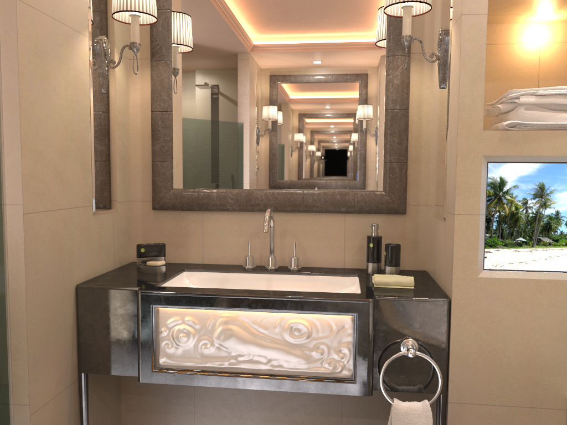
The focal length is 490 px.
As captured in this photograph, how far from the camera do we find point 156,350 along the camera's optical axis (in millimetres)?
1751

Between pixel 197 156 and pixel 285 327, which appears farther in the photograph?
pixel 197 156

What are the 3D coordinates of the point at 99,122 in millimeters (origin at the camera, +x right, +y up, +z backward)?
(-729, 357, -1949)

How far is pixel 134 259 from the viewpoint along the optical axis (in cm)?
228

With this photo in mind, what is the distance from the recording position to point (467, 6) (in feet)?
5.12

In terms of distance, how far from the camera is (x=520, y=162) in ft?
5.23

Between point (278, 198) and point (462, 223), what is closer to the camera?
point (462, 223)

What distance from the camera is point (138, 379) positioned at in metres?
1.74

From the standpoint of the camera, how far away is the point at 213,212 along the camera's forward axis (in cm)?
222

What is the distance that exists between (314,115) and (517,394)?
130 cm

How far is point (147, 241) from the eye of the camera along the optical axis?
2.27m

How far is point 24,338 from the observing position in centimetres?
153

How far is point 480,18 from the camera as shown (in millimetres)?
1560

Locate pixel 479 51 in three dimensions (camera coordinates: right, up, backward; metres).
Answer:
(0.63, 0.52, -1.57)

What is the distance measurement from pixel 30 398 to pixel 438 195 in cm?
156

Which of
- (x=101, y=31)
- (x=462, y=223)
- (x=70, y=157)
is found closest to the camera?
(x=462, y=223)

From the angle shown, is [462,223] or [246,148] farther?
[246,148]

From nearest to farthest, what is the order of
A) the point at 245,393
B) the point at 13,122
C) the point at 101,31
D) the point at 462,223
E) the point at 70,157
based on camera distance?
the point at 13,122 → the point at 462,223 → the point at 70,157 → the point at 101,31 → the point at 245,393

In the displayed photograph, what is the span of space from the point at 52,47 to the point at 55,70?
0.07m

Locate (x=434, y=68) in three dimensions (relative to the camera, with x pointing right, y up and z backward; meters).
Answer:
(0.62, 0.59, -2.03)

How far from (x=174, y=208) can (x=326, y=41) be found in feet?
3.24

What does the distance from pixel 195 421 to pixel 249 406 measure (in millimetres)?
253

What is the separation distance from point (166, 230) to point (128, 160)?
36 cm
